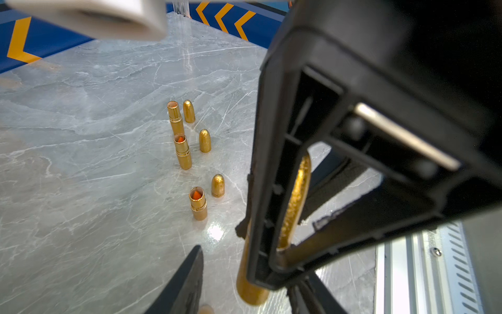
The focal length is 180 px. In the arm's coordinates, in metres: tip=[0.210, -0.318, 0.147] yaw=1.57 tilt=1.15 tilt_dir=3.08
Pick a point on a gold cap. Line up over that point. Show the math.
Gold cap: at (204, 138)
Where the gripper would land: (245, 253)
Error right in the image ≈ -0.050 m
Error up in the image ≈ 0.168 m
Image right, in the arm's axes = (cos(yaw), sin(yaw)) = (cos(1.57), sin(1.57)) = (0.001, 1.000)
Image up, in the arm's axes = (-sin(yaw), cos(yaw)) = (-1.000, 0.001)
Move = error right × image right + error up × image up = -0.050 × (0.001, 1.000) + 0.168 × (-1.000, 0.001) = (-0.168, -0.050) m
Goal = tip + move = (0.210, -0.318) + (-0.168, -0.050) = (0.042, -0.368) m
Distance to move = √((-0.168)² + (-0.050)²) = 0.175 m
Lined up already (within 0.02 m)? 0.175 ≥ 0.02, so no
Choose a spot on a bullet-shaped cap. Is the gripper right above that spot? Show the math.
Bullet-shaped cap: at (218, 181)
Where the gripper would land: (245, 253)
Error right in the image ≈ -0.022 m
Error up in the image ≈ 0.096 m
Image right, in the arm's axes = (cos(yaw), sin(yaw)) = (cos(1.57), sin(1.57)) = (0.001, 1.000)
Image up, in the arm's axes = (-sin(yaw), cos(yaw)) = (-1.000, 0.001)
Move = error right × image right + error up × image up = -0.022 × (0.001, 1.000) + 0.096 × (-1.000, 0.001) = (-0.096, -0.022) m
Goal = tip + move = (0.210, -0.318) + (-0.096, -0.022) = (0.114, -0.340) m
Distance to move = √((-0.096)² + (-0.022)²) = 0.098 m
Lined up (within 0.02 m)? 0.098 ≥ 0.02, so no
